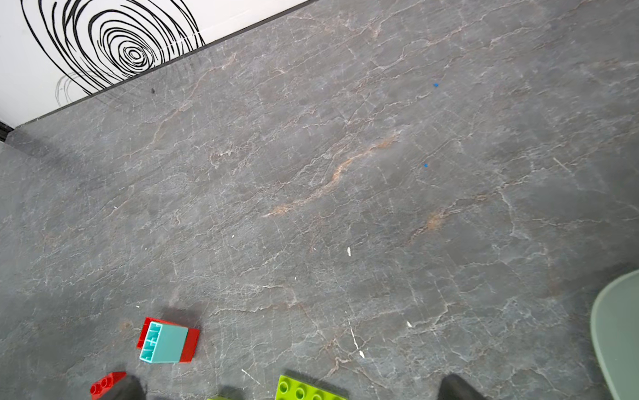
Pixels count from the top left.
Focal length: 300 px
[request] depth of the point at (15, 344)
In mm, please. Just the number.
[reply] 390
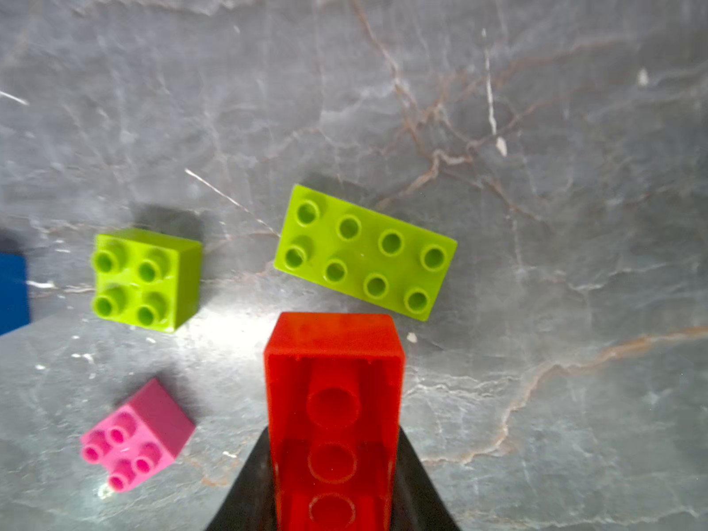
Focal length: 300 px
[request] depth of the point at (661, 273)
In mm, please. Just the number.
[reply] 125
